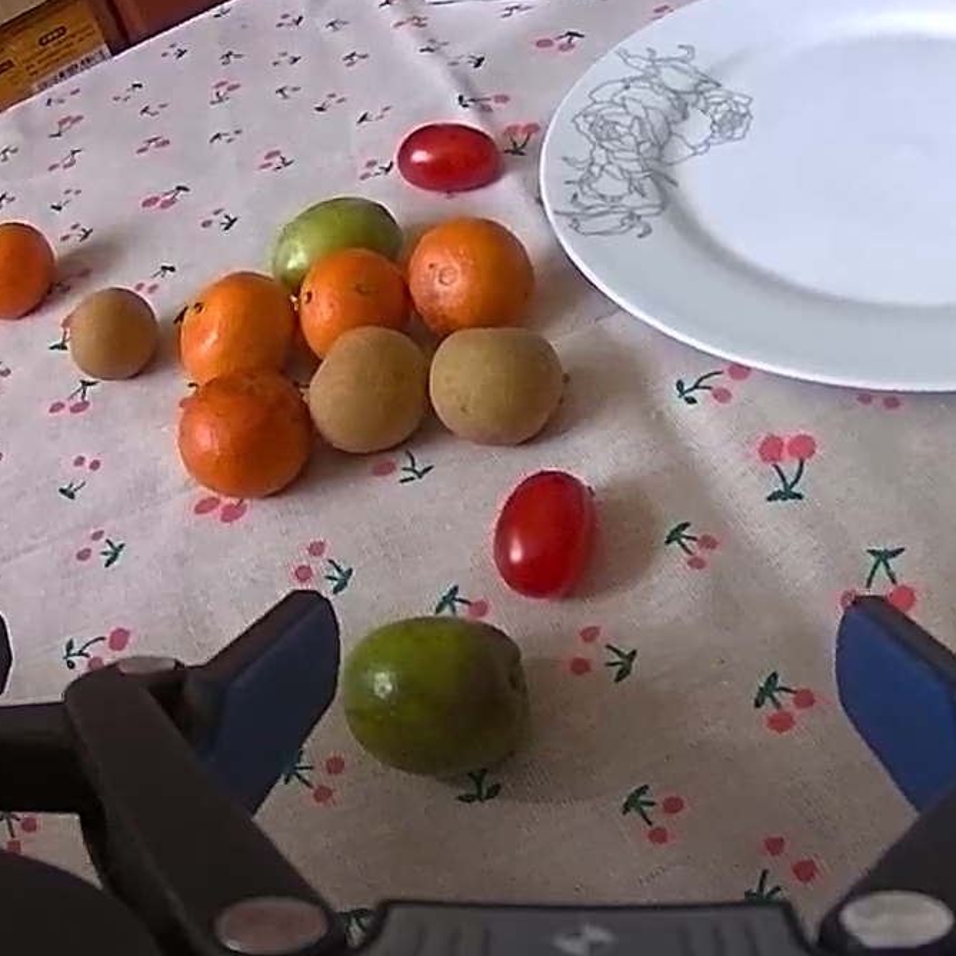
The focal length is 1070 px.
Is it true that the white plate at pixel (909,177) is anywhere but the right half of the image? no
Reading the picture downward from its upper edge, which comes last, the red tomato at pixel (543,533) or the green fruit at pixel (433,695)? the green fruit
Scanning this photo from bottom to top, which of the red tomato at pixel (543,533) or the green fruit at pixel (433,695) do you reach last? the red tomato
